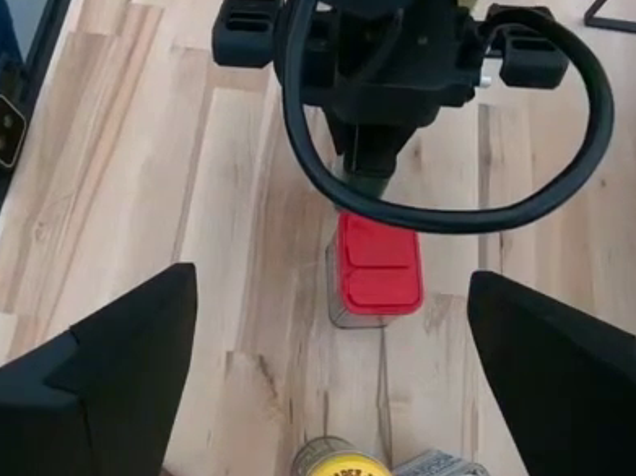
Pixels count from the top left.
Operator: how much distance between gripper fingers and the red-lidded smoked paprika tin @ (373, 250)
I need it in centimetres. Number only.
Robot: 20.7
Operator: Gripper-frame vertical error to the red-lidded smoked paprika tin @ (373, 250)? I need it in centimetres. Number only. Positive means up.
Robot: -8.2
